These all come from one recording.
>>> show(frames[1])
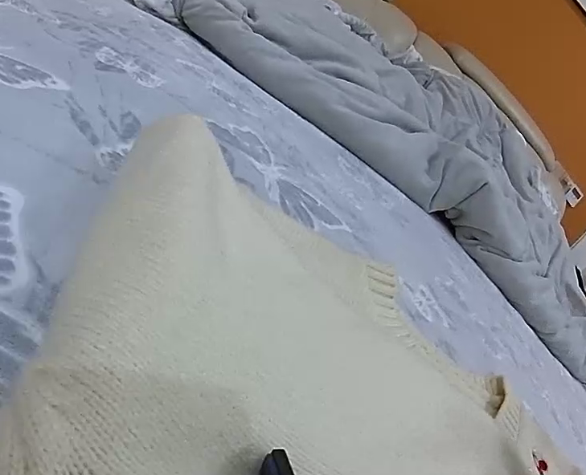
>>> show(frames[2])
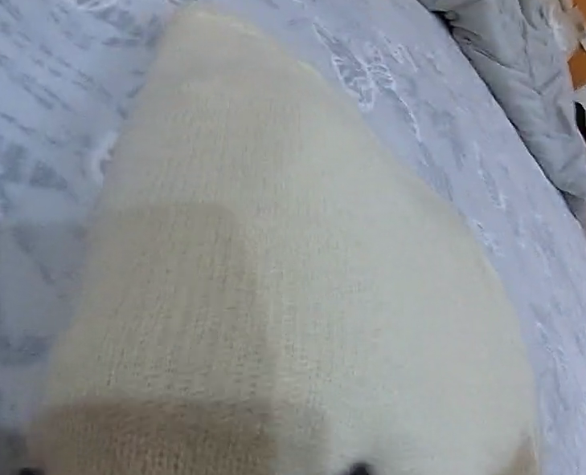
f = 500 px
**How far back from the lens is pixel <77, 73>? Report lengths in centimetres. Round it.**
The depth is 19 cm.

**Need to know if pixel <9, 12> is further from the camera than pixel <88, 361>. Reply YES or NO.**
YES

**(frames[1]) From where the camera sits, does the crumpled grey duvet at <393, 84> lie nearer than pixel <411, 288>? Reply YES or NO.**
NO

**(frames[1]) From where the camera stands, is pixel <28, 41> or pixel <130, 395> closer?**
Going with pixel <130, 395>.

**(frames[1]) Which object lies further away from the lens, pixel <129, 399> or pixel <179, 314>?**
The farther one is pixel <179, 314>.

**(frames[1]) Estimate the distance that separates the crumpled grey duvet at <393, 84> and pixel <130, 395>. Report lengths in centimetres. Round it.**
They're about 121 cm apart.

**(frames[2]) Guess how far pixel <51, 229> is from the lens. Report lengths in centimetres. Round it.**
Around 15 cm.

